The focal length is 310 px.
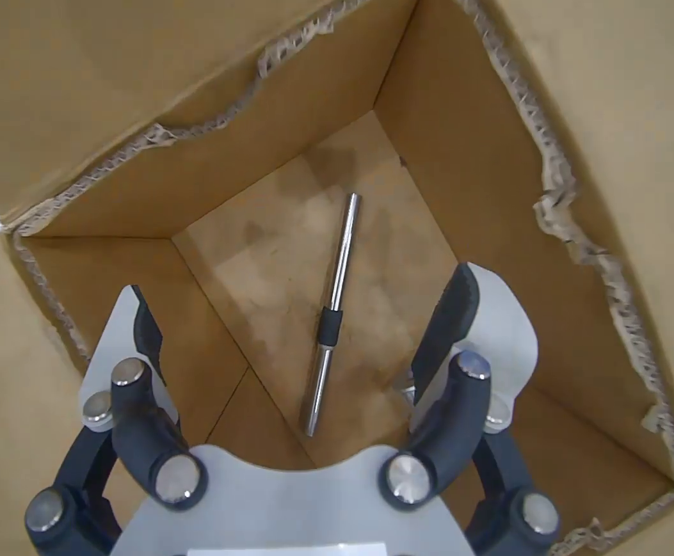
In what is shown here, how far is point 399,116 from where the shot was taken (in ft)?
0.75

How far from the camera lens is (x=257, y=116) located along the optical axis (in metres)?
0.16

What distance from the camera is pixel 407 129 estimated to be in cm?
22.8

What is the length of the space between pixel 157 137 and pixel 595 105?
0.18 meters

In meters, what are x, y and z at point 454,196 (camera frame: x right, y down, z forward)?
(0.082, -0.056, 0.224)

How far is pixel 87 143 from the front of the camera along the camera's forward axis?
115 millimetres

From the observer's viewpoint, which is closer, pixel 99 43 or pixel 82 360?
pixel 99 43

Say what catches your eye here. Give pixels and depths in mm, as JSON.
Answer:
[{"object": "silver pen", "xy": [342, 270], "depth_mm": 272}]

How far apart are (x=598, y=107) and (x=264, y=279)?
0.814ft

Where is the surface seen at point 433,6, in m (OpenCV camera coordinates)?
(0.045, -0.126, 0.133)

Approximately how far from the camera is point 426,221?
0.28 meters

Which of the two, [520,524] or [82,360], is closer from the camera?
[520,524]

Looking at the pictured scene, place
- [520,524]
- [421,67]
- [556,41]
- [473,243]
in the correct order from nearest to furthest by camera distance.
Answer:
[520,524] → [556,41] → [421,67] → [473,243]

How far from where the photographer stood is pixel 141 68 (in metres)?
0.10

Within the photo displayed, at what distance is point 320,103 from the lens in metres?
0.19

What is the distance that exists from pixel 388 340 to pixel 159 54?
268 millimetres

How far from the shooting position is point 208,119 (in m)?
0.14

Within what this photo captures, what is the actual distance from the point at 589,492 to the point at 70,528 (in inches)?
9.99
